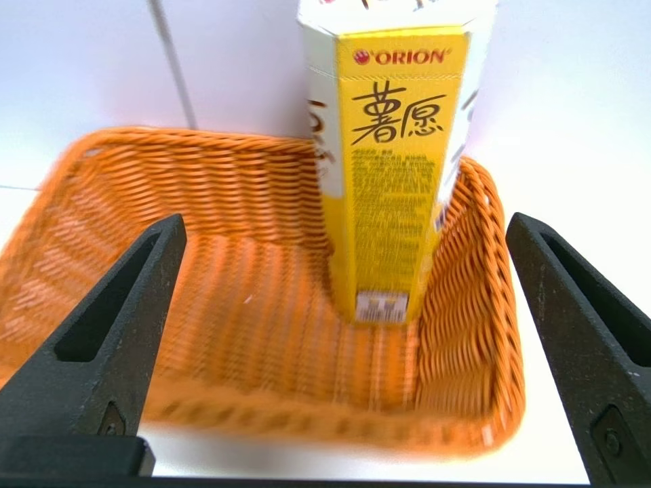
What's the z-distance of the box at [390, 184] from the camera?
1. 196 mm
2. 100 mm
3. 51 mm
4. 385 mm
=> 1
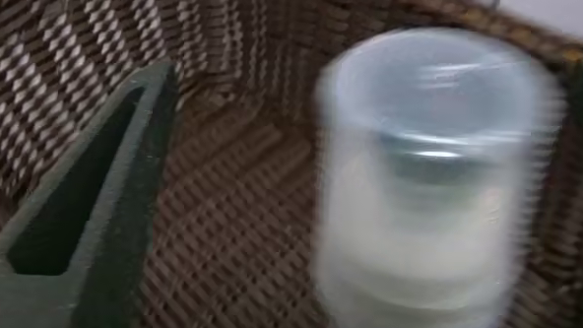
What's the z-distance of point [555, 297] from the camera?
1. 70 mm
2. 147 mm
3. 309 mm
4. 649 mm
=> 3
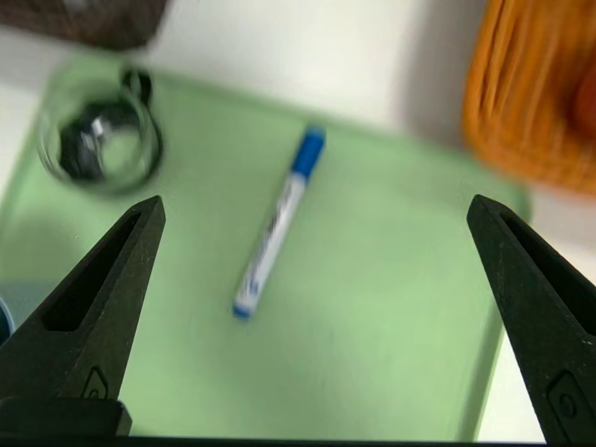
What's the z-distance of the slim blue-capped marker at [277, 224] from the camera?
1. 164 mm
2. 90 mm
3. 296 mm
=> 3
